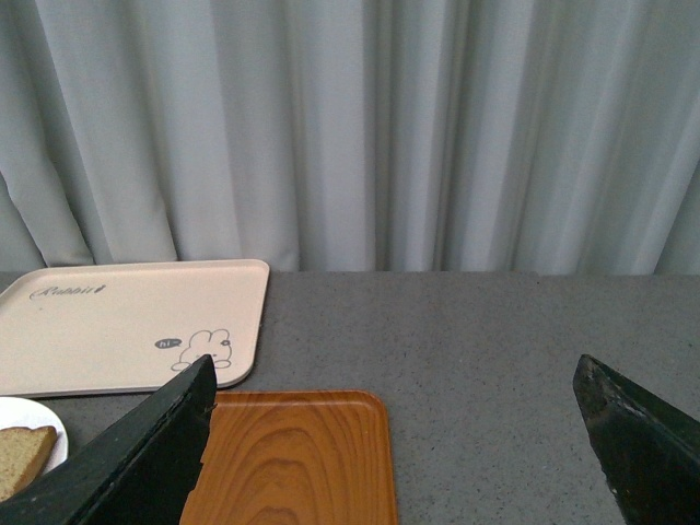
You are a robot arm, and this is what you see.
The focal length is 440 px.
How would you describe where the orange tray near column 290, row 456 is, relative to the fingers, on all three gripper axes in meters?
Answer:
left: 0.064, down: 0.279 and forward: 0.181
